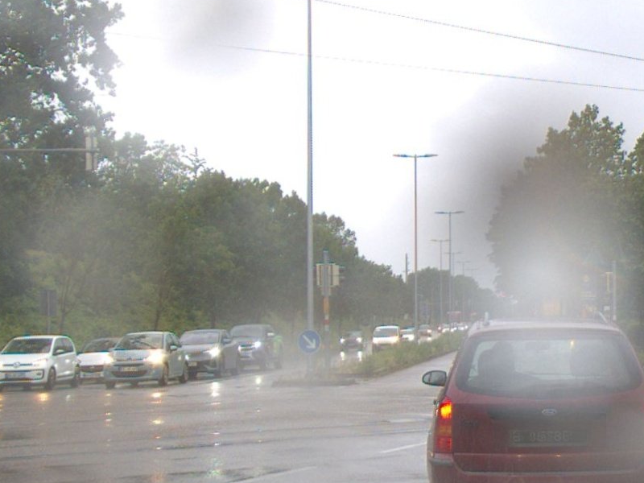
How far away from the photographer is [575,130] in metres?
73.5

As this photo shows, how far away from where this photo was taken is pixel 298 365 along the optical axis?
33479mm

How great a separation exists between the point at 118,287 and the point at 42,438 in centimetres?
4159

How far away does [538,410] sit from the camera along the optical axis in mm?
8001

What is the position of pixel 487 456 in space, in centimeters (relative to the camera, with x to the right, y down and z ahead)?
(103, 128, 803)

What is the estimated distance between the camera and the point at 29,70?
48.4 m

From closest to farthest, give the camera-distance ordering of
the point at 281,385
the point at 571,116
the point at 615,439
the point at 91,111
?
the point at 615,439, the point at 281,385, the point at 91,111, the point at 571,116

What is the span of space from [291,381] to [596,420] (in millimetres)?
25047

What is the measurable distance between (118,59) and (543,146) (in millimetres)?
31110

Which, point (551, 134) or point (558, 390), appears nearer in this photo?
point (558, 390)

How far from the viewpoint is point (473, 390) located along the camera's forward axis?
816 centimetres

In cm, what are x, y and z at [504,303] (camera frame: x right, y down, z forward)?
(115, 37, 818)

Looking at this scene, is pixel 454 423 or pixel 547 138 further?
pixel 547 138

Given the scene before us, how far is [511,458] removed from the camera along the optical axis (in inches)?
316

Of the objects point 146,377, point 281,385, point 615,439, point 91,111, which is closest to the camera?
point 615,439

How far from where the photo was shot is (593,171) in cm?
6993

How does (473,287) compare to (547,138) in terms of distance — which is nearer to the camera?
(473,287)

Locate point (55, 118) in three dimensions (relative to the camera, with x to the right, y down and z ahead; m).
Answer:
(-9.69, -4.29, 50.26)

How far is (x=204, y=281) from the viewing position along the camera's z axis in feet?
235

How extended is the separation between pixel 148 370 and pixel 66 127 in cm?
1669

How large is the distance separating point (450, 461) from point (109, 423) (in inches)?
538

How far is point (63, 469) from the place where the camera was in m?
14.5

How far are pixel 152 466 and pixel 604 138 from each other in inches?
2373
